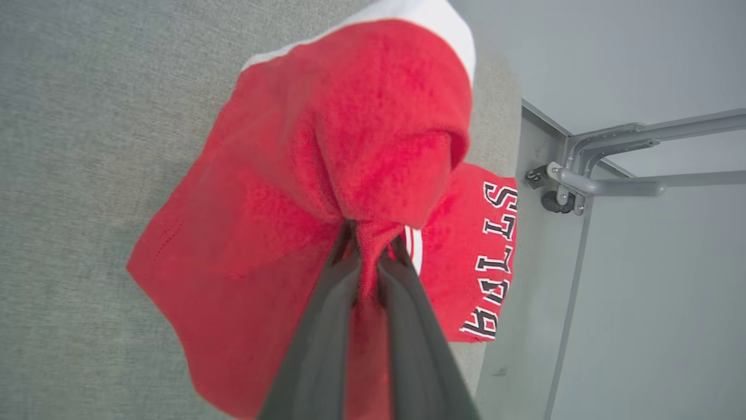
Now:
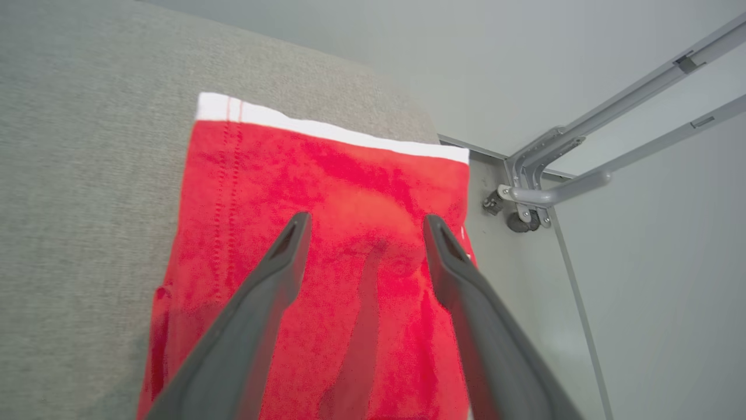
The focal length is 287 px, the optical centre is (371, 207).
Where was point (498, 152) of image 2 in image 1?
[564, 127]
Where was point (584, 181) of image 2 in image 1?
[636, 185]
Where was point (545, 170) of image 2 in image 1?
[604, 159]
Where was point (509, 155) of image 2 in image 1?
[574, 134]
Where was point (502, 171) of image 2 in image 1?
[559, 146]
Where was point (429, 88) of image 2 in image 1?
[525, 45]
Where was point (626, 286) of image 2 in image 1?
[624, 288]
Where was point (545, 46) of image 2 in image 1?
[665, 40]
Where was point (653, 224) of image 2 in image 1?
[678, 246]
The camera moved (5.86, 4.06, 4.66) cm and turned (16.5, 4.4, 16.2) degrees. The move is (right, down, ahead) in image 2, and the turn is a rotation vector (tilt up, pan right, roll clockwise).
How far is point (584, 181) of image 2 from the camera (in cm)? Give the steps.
In image 1: (636, 185)
Lens distortion: too large to triangulate
Depth ≈ 63.9 cm
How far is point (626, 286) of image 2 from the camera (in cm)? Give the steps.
In image 1: (624, 288)
Lens distortion: too large to triangulate
Depth ≈ 64.0 cm
